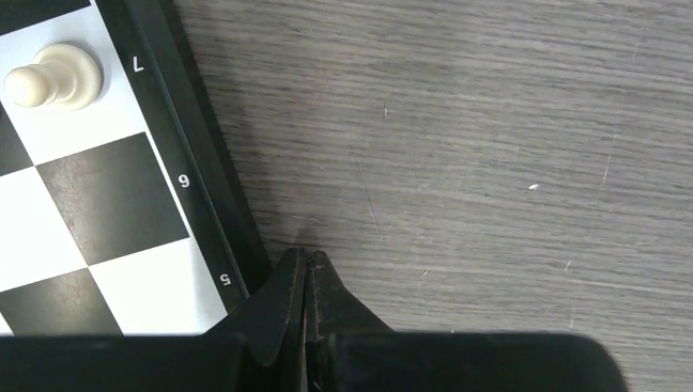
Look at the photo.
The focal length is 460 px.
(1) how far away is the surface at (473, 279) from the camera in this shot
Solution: 16.0 cm
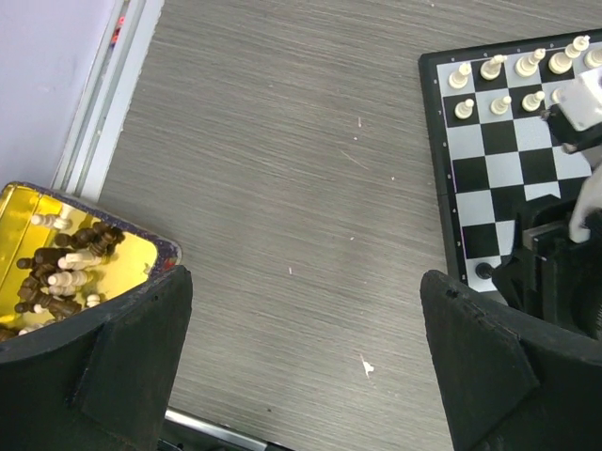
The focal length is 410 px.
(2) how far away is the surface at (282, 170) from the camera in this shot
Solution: 41.9 cm
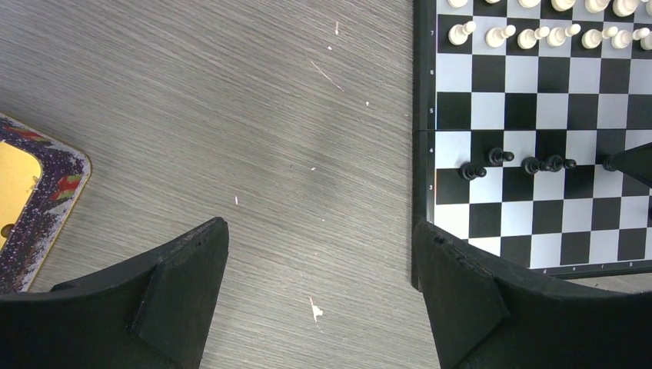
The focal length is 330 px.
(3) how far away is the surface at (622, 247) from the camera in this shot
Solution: 31.9 cm
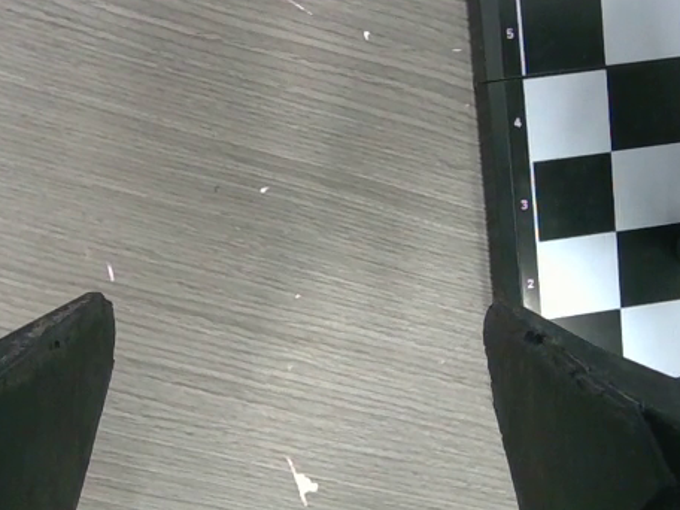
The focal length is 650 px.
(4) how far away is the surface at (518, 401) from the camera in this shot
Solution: 12.7 cm
